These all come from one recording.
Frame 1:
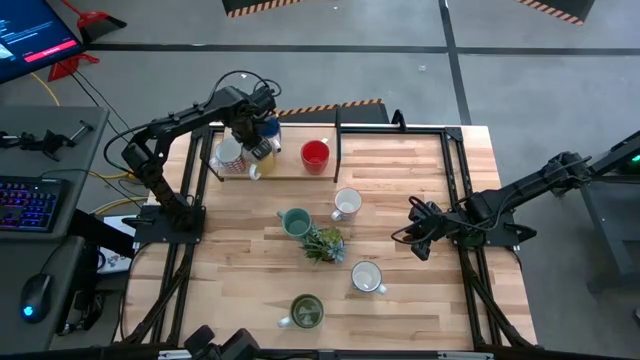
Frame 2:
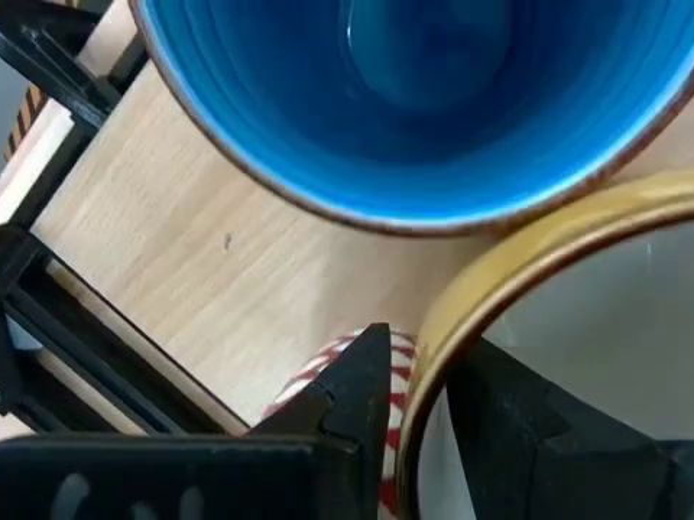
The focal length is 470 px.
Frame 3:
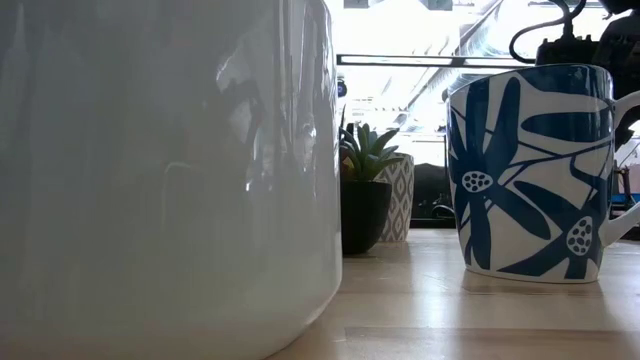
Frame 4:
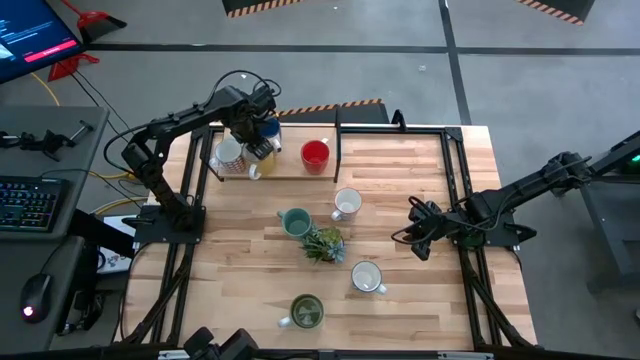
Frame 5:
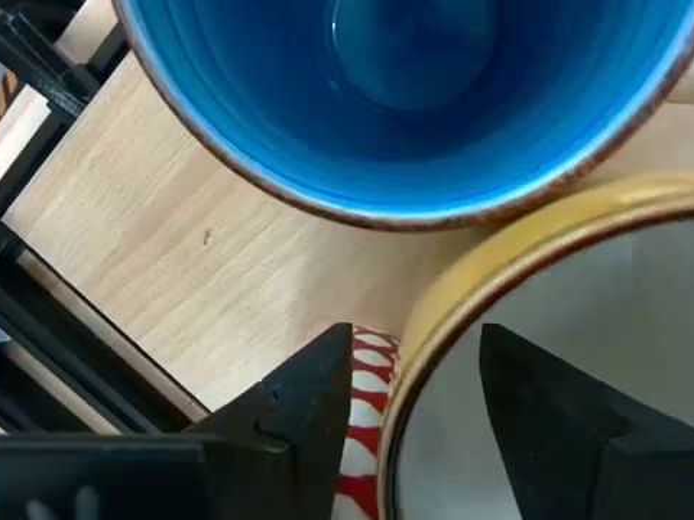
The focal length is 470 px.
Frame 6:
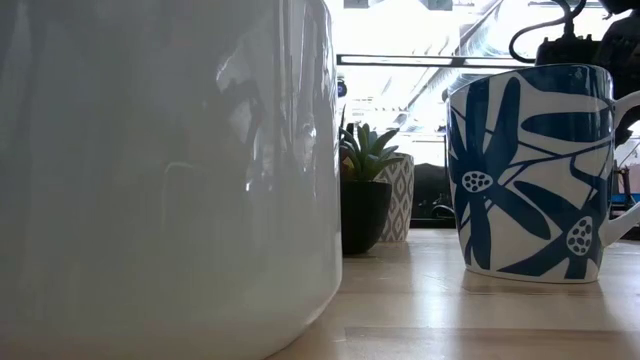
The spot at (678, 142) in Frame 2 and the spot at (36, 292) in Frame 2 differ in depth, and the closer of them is the spot at (678, 142) in Frame 2.
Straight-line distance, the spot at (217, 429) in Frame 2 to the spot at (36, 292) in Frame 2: 5 inches.
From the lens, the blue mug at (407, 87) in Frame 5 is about 6 inches away.
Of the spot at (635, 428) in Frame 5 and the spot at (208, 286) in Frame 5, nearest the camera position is the spot at (635, 428) in Frame 5.
